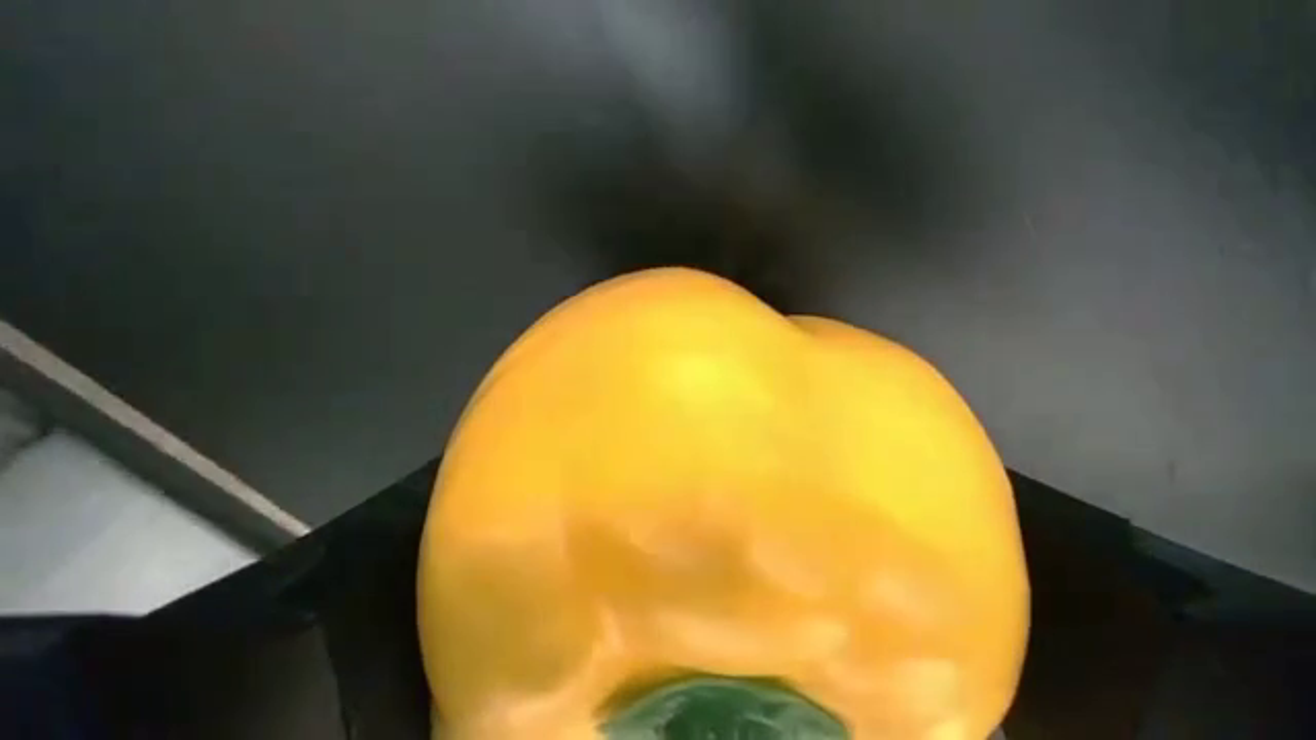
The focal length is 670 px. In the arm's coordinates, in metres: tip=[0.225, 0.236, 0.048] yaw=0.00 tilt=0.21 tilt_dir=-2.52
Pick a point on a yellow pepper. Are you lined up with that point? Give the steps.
Yellow pepper: at (724, 553)
Where the gripper would land: (740, 340)
Gap right in the image ≈ 0.003 m
Gap up in the image ≈ 0.021 m (as if seen from straight overhead; perspective puts the point's pixel below the landing spot)
Image right, in the arm's axes = (cos(yaw), sin(yaw)) = (cos(0.00), sin(0.00)) = (1.000, 0.000)
Image up, in the arm's axes = (-sin(yaw), cos(yaw)) = (0.000, 1.000)
Move = gap right × image right + gap up × image up = 0.003 × (1.000, 0.000) + 0.021 × (0.000, 1.000) = (0.003, 0.021) m
Target = tip + move = (0.225, 0.236) + (0.003, 0.021) = (0.228, 0.257) m
Length of the move = √(0.003² + 0.021²) = 0.021 m
Lined up (within 0.02 m)? 0.021 ≥ 0.02, so no
